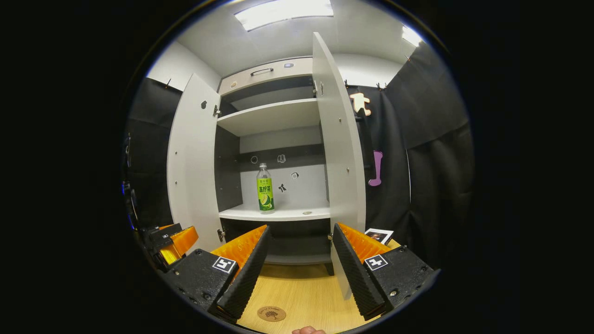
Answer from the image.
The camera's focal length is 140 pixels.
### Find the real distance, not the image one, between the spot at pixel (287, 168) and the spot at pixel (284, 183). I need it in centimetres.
Roughly 9.9 cm.

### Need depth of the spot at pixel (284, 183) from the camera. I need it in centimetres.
Roughly 81.8 cm.

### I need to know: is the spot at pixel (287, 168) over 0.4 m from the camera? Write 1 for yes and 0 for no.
1

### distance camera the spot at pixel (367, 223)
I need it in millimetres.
Roughly 922 mm.

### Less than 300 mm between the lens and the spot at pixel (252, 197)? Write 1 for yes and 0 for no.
0

